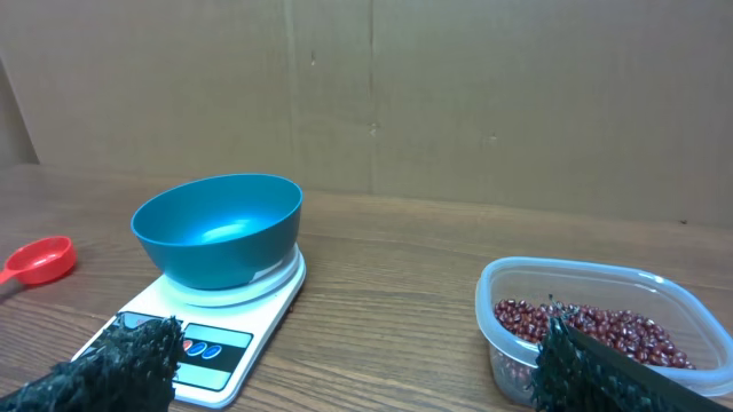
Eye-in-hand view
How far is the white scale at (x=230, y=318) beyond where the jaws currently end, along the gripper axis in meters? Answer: 0.194
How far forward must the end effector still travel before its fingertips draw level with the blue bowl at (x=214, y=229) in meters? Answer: 0.323
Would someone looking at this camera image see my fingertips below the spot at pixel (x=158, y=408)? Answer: no
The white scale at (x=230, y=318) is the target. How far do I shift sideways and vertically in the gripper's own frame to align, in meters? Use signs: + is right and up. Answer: (-0.124, -0.167)
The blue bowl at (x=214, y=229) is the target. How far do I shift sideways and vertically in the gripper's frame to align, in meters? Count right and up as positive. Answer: (-0.183, -0.143)
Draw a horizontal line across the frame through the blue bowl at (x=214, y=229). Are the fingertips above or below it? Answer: below
